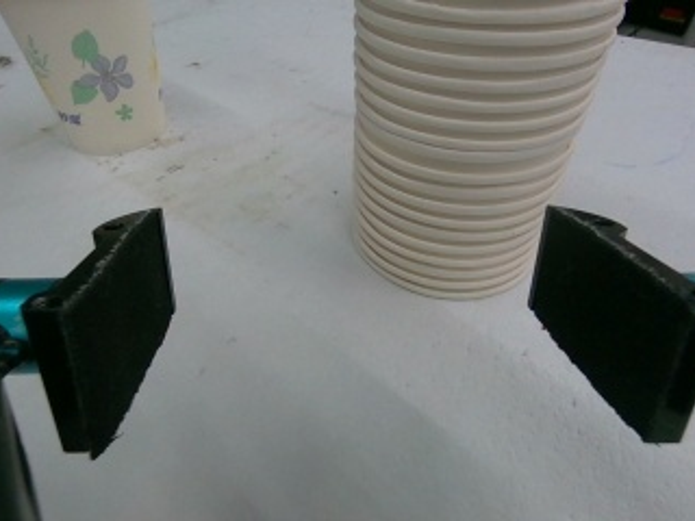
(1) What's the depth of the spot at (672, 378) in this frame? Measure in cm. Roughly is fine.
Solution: approx. 8 cm
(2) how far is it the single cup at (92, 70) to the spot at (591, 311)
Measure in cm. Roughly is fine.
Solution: approx. 22 cm
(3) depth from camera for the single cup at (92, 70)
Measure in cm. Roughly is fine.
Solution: approx. 21 cm
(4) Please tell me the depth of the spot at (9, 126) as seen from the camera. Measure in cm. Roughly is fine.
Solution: approx. 26 cm
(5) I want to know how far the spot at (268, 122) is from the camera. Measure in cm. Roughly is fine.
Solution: approx. 27 cm
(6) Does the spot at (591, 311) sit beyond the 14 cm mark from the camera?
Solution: no
